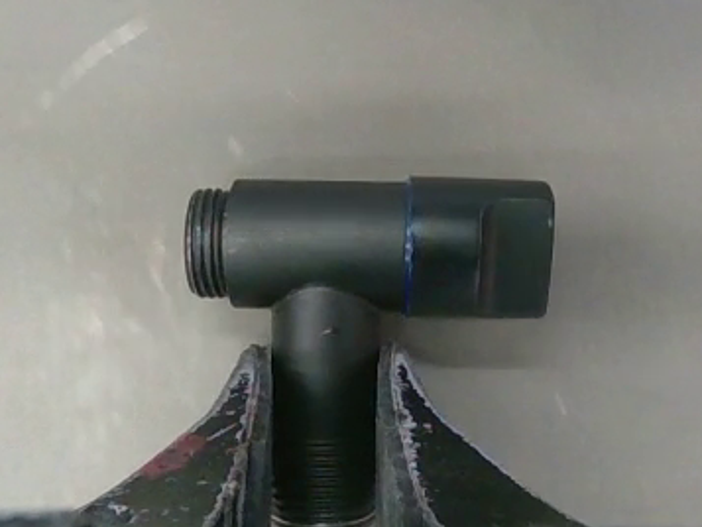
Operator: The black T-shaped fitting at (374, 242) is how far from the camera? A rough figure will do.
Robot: 13 centimetres.
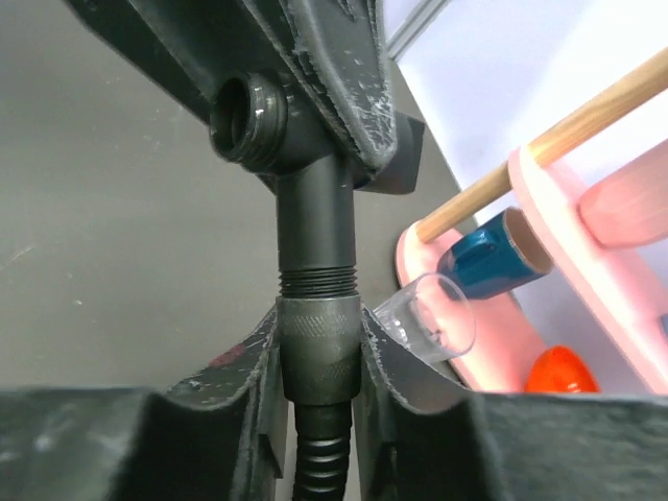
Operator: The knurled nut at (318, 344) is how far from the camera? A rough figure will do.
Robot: 10 centimetres.
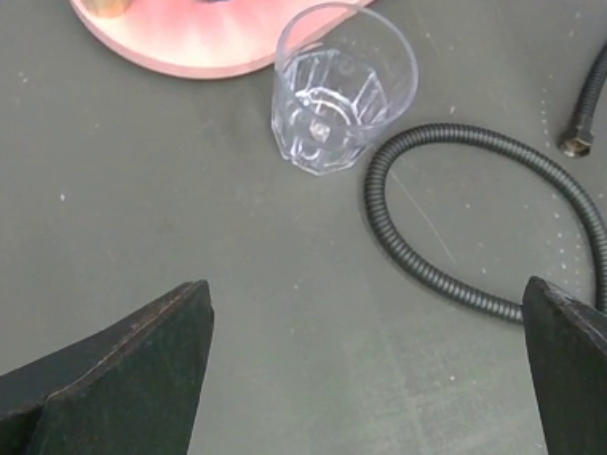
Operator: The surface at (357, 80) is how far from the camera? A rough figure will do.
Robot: 40 centimetres.
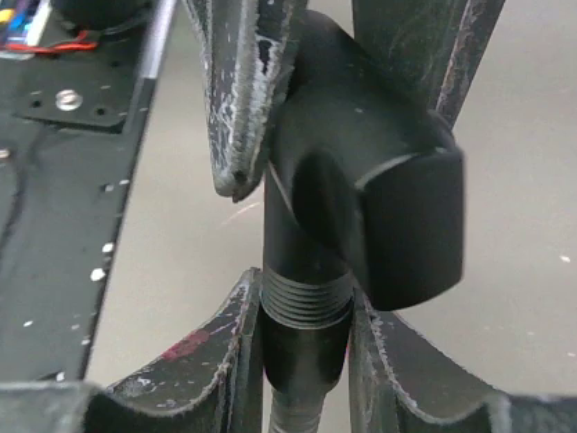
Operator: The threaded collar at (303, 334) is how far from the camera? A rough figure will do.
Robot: 12 centimetres.
